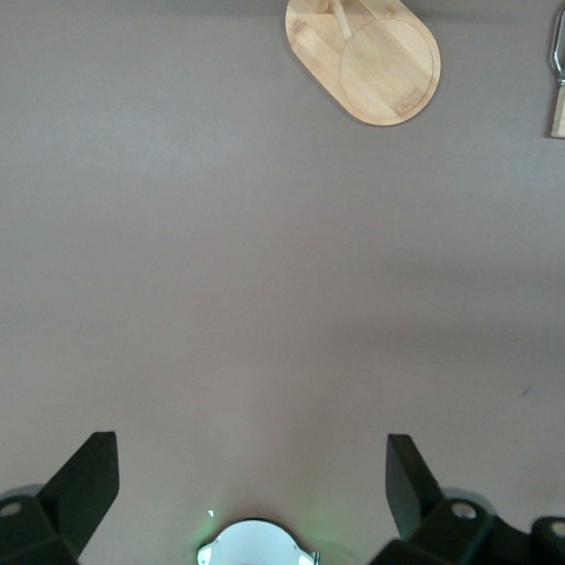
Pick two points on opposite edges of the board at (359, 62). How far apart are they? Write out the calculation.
Physical size ≈ 17.5 cm
Endpoints: (303, 62), (440, 62)
Size in pixels = 440 − 303 = 137 px
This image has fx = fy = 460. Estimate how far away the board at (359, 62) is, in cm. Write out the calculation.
Depth = focal length × physical size / size in pixels = 460 × 17.5 / 137 = 58.8 cm
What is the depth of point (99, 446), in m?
0.14
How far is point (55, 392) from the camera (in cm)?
70.2
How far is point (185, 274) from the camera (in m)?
0.66
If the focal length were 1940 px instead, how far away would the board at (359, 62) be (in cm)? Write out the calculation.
Depth = focal length × physical size / size in pixels = 1940 × 17.5 / 137 = 247.8 cm
